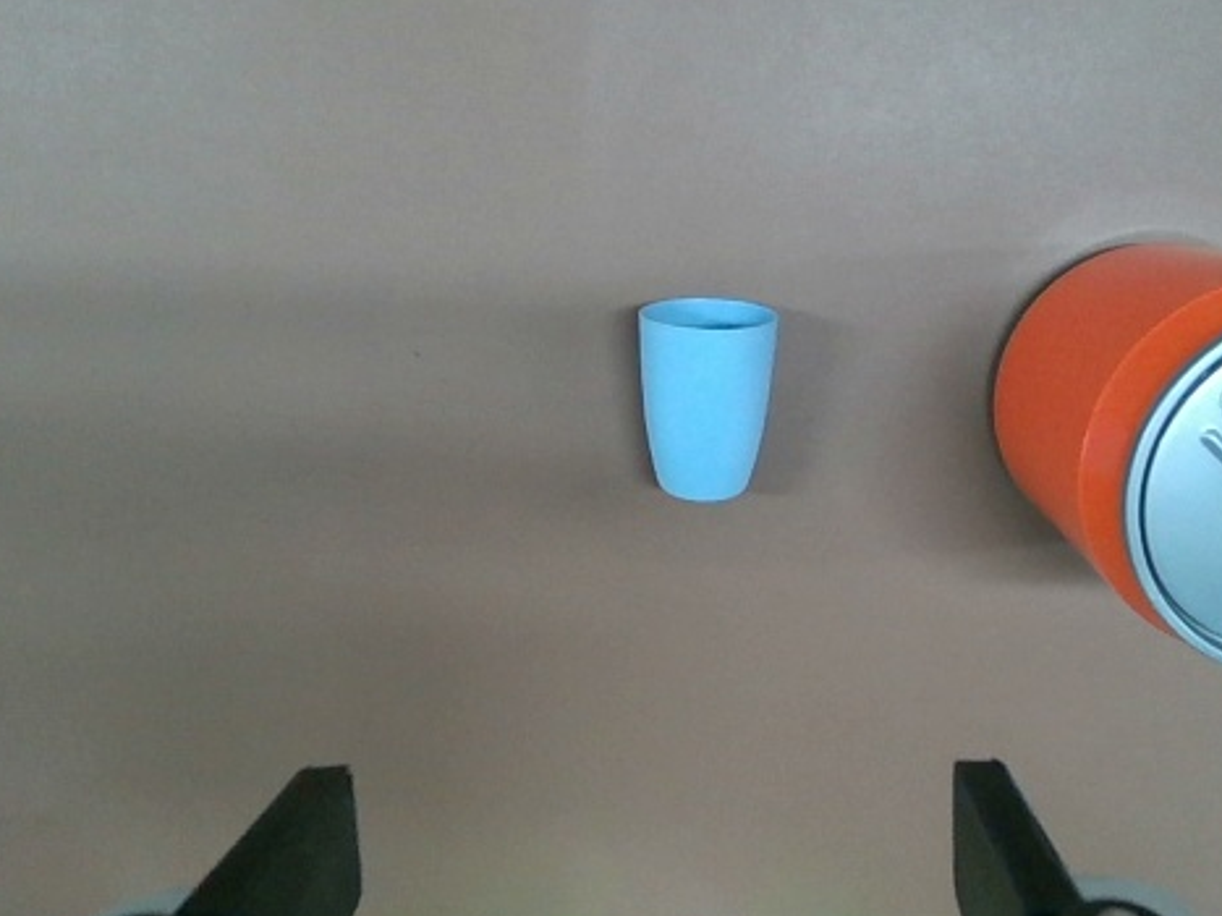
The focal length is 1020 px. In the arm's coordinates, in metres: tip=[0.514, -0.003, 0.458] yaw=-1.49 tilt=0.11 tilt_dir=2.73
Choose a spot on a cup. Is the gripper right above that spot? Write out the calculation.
Cup: pixel (707, 346)
Going straight down, the gripper lands at: (735, 363)
Error right in the image ≈ -0.014 m
Error up in the image ≈ 0.009 m
Image right, in the arm's axes = (cos(yaw), sin(yaw)) = (cos(-1.49), sin(-1.49)) = (0.081, -0.997)
Image up, in the arm's axes = (-sin(yaw), cos(yaw)) = (0.997, 0.081)
Move = error right × image right + error up × image up = -0.014 × (0.081, -0.997) + 0.009 × (0.997, 0.081) = (0.008, 0.015) m
New position = tip + move = (0.514, -0.003) + (0.008, 0.015) = (0.522, 0.012) m
Distance to move = √(0.008² + 0.015²) = 0.017 m
Lined up (within 0.02 m)? 0.017 < 0.02, so yes
